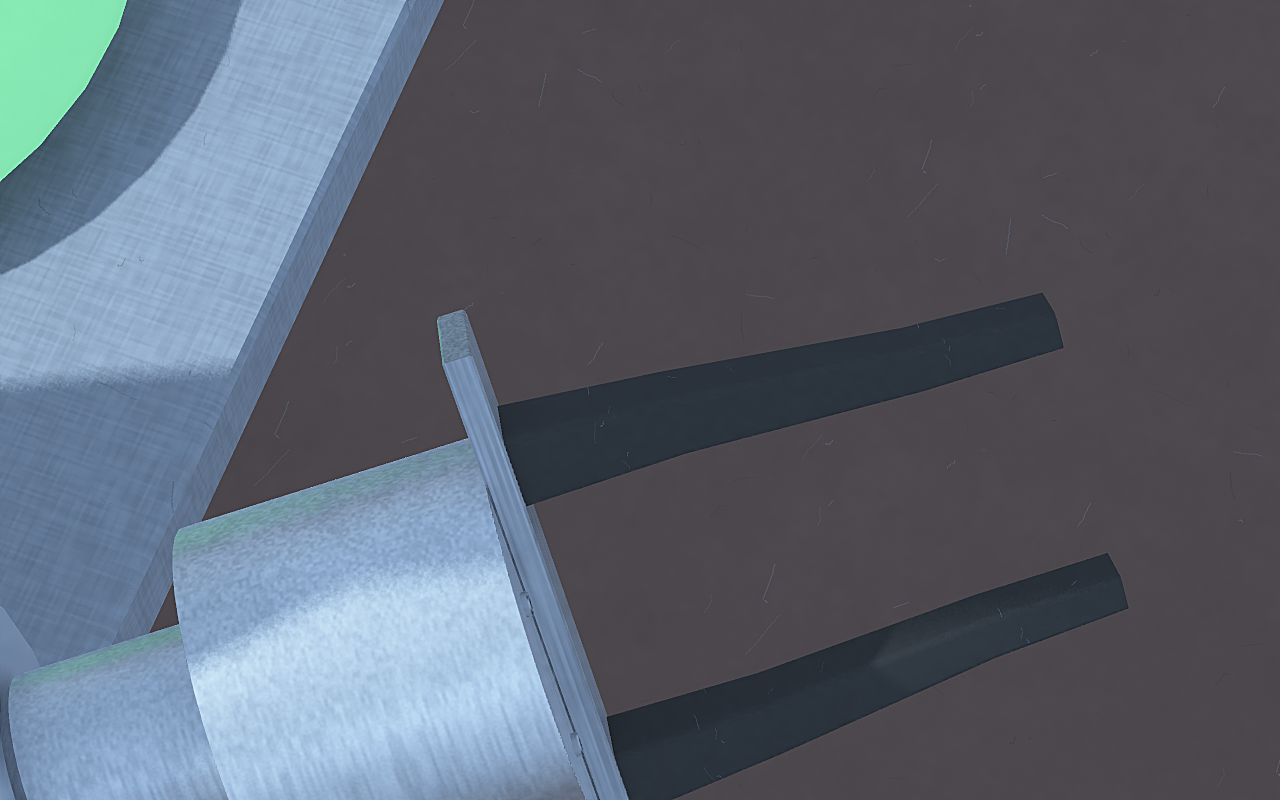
the spot at (621, 375) distance from lens (feet) = 5.9
more distant: the spot at (804, 734) or the spot at (1022, 389) = spot at (1022, 389)
3D dist the spot at (804, 734) to the spot at (121, 632) (feet) = 0.7
lens-to-spot at (566, 509) distance (feet) = 5.8
how much farther the spot at (121, 632) is than the spot at (287, 604) (feet) = 0.6
the spot at (479, 265) distance from lens (feet) = 6.1
d(the spot at (287, 604), the spot at (621, 375)) (feet) = 4.1
real distance the spot at (1022, 389) to the spot at (566, 509) (feet) = 1.0
